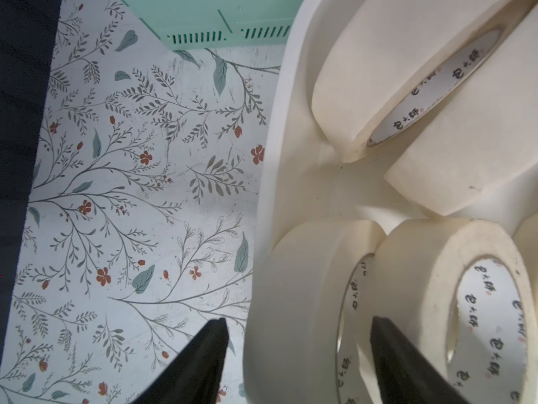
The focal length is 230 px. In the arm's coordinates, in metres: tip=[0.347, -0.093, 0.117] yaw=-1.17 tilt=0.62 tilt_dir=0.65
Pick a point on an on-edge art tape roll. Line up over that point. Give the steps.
On-edge art tape roll: pixel (298, 297)
Spot straight below the gripper: (296, 329)
Error right in the image ≈ 0.002 m
Error up in the image ≈ 0.014 m
Image right, in the arm's axes = (cos(yaw), sin(yaw)) = (cos(-1.17), sin(-1.17)) = (0.390, -0.921)
Image up, in the arm's axes = (-sin(yaw), cos(yaw)) = (0.921, 0.390)
Move = error right × image right + error up × image up = 0.002 × (0.390, -0.921) + 0.014 × (0.921, 0.390) = (0.014, 0.004) m
New position = tip + move = (0.347, -0.093) + (0.014, 0.004) = (0.361, -0.089) m
Length of the move = √(0.014² + 0.004²) = 0.015 m
Lined up before moving (within 0.02 m)? 0.015 < 0.02, so yes
